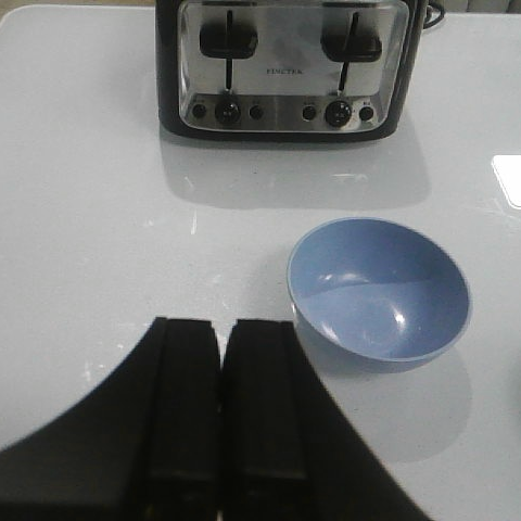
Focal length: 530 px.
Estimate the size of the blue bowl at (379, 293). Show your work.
Actual span ≈ 13.1 cm
Edges: (289, 262), (462, 326)
Span in the image = √((462 − 289)² + (326 − 262)²) = 184 px
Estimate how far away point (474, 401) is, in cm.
39.2
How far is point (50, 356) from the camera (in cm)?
41.4
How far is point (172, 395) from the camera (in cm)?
8.8
